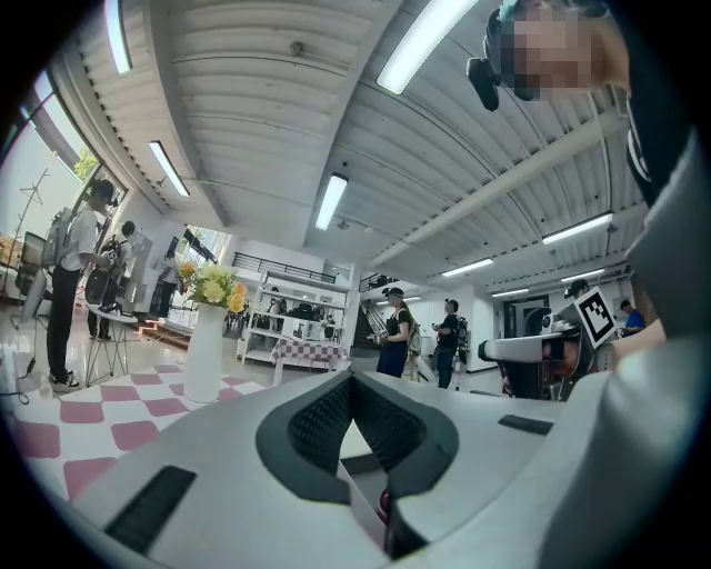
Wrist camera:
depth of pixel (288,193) 245 cm.
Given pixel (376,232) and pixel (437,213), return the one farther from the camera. Pixel (376,232).
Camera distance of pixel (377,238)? 348 cm.
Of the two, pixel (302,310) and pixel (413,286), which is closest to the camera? Pixel (302,310).
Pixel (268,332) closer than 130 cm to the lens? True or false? False.
